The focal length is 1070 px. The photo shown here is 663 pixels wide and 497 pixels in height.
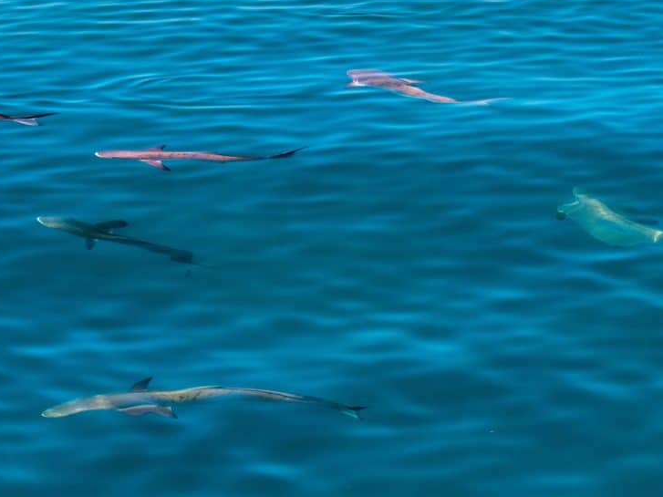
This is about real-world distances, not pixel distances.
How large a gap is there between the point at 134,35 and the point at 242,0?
2206 millimetres

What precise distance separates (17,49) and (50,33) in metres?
0.84

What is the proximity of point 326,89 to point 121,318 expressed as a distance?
5.42 meters

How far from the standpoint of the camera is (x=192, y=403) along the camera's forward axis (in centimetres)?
680

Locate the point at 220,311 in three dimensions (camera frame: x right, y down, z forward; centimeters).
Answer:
(-84, 47, 803)

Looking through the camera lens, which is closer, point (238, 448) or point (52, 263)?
point (238, 448)

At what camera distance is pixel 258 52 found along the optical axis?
1396 cm

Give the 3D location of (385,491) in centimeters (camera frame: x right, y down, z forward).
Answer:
(31, 141, 621)

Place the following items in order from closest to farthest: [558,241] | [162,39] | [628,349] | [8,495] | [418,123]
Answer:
[8,495], [628,349], [558,241], [418,123], [162,39]

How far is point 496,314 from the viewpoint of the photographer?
26.2 ft

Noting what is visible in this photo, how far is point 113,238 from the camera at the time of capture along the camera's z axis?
8.73 metres

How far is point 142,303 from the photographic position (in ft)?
26.6

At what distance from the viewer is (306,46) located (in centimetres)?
1414

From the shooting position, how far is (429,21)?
15.1m

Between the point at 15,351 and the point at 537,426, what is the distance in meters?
3.61

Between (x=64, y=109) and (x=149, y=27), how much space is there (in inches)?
138

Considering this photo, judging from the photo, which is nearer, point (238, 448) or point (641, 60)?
point (238, 448)

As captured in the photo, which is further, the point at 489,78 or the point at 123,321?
the point at 489,78

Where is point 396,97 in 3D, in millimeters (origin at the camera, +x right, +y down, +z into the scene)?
(749, -1755, 12375)

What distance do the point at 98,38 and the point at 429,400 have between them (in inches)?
371

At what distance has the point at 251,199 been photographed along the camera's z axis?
9.80m

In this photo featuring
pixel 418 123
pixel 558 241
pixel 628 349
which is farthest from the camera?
pixel 418 123

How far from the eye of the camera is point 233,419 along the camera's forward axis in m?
6.75
